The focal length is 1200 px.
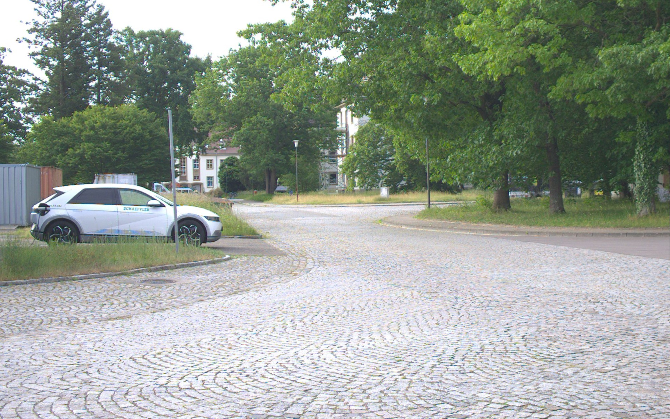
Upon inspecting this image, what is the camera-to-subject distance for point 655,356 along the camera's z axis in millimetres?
10282

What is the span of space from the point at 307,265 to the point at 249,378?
1502 cm

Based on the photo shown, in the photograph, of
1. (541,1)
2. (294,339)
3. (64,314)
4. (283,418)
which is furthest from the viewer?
(541,1)

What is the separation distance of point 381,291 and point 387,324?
429 cm

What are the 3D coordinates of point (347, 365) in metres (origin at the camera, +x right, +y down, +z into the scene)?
(0.12, 1.32, 9.89)

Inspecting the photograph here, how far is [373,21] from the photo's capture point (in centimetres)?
4354

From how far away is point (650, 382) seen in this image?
30.5ft

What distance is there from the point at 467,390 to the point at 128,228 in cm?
2064

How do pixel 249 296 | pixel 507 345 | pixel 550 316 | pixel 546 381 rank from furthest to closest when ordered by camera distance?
pixel 249 296 → pixel 550 316 → pixel 507 345 → pixel 546 381

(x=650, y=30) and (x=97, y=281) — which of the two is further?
(x=650, y=30)

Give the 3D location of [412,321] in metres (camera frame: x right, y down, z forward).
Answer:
(0.86, 1.25, 13.02)

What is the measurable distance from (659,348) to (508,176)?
30.2m

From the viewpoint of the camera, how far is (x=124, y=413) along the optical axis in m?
8.06

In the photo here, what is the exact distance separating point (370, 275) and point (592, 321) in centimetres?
809

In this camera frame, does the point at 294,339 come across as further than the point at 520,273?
No

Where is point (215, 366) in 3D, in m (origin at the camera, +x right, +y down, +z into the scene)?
(-0.97, 1.33, 9.93)

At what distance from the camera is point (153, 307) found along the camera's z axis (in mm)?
16574

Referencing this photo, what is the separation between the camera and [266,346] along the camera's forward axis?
1118 cm

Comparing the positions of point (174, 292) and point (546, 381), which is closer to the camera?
point (546, 381)

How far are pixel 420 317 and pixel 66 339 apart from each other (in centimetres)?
393

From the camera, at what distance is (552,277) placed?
19226mm

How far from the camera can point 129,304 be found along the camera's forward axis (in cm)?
1710

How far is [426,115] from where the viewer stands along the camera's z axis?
43016 millimetres
